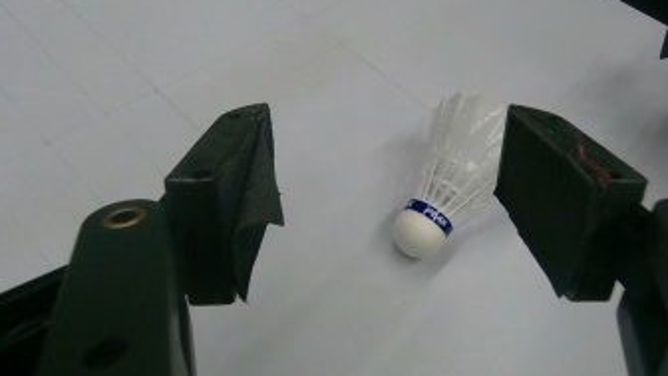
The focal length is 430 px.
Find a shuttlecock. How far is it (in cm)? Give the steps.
Location: (448, 182)
Endpoints: (426, 257), (483, 98)
Size in pixels = sqrt((483 - 426)**2 + (257 - 98)**2) = 169 px
True size ~ 8.1 cm
Distance = focal length * true size / size in pixels = 430 * 8.1 / 169 = 20.6 cm
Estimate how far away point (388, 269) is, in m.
0.210
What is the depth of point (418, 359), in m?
0.188
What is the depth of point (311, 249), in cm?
20.8
